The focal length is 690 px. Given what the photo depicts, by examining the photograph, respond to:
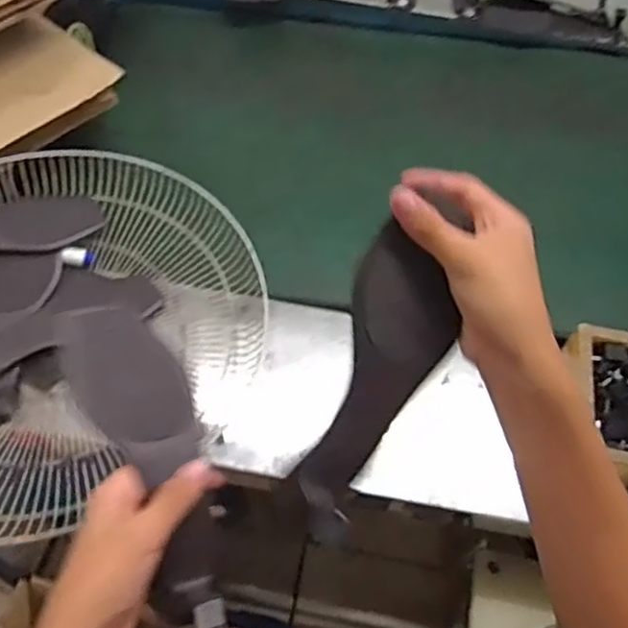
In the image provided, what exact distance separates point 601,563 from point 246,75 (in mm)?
856

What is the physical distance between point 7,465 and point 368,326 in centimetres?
41.3

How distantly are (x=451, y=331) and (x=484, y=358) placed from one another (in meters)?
0.030

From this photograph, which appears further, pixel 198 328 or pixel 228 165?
pixel 228 165

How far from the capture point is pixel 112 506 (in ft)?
1.453

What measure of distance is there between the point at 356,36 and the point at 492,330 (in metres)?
0.781

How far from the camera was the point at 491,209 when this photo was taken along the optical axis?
448mm

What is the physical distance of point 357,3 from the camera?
1103mm

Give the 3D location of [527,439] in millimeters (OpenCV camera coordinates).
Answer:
(130, 75, 429)

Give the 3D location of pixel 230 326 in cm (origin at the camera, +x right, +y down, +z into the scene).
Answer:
(-9.0, 1.3, 76.2)

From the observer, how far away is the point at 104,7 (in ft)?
3.453

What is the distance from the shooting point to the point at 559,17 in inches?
42.11

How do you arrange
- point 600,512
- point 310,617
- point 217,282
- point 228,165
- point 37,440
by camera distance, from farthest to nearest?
point 310,617 → point 228,165 → point 217,282 → point 37,440 → point 600,512

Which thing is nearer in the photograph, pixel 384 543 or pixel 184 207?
pixel 184 207

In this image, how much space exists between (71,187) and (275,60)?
41.2cm

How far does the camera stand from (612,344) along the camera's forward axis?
72.1 cm

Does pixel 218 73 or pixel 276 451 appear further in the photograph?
pixel 218 73

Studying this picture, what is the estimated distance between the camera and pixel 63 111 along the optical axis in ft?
2.674

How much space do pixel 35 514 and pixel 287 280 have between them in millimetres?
351

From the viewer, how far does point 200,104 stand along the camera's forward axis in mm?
1004

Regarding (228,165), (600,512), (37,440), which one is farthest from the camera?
(228,165)

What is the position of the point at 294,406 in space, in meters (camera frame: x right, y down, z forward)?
(-0.020, 0.094, 0.728)

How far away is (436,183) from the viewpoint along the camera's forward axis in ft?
1.496
